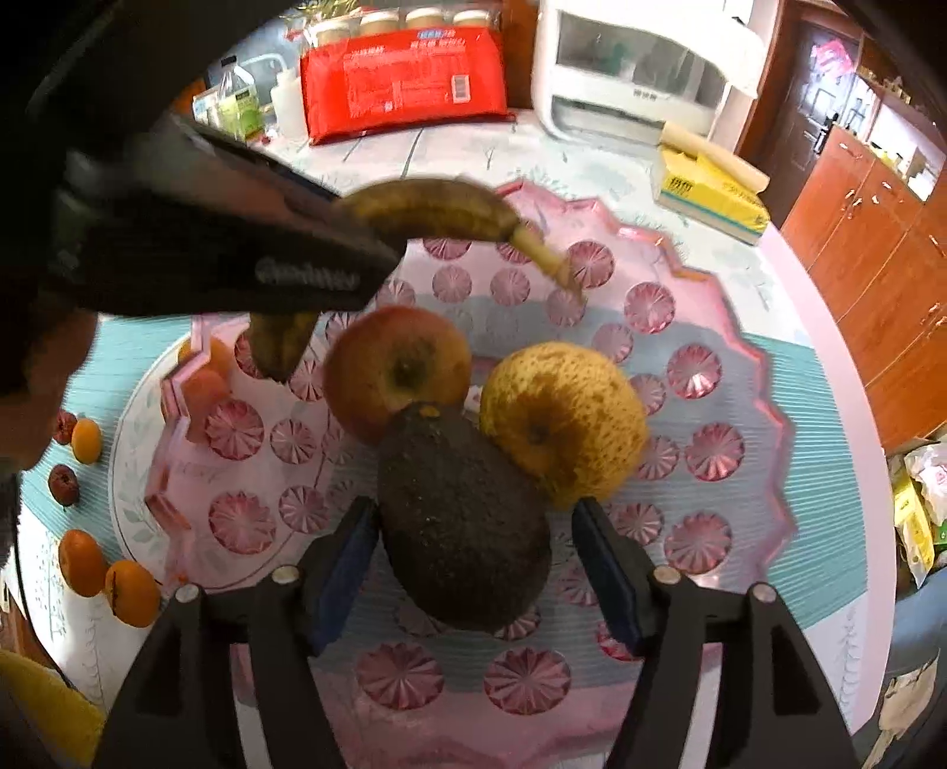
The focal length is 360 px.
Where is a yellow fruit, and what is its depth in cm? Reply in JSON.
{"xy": [557, 404], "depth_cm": 12.3}
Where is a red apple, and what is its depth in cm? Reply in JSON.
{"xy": [399, 356], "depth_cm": 13.6}
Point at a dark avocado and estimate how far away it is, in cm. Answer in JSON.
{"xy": [465, 527], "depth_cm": 9.4}
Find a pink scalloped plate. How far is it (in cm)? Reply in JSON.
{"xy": [537, 692], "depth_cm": 8.9}
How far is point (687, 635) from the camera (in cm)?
5.2
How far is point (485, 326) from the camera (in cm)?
20.5
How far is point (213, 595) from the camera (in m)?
0.063
